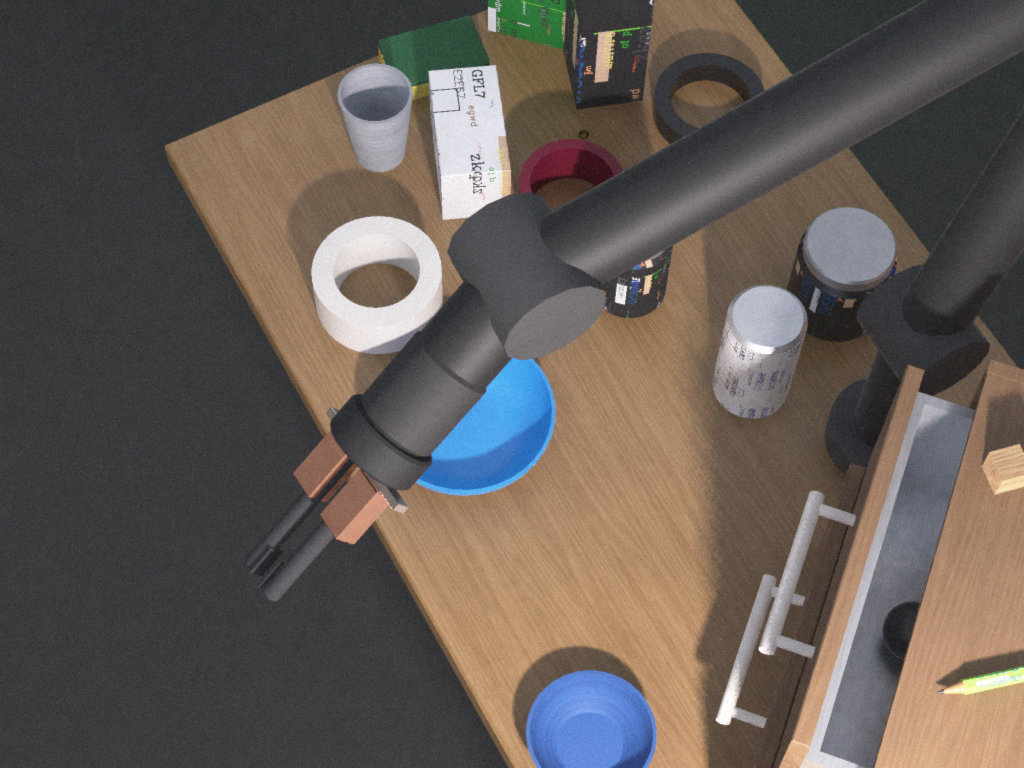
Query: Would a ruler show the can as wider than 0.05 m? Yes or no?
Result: Yes
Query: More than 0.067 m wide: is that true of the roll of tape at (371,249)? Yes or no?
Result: Yes
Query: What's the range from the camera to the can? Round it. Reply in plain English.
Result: The camera is 1.5 m from the can.
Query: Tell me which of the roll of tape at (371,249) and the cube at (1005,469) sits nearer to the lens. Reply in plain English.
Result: The cube is closer.
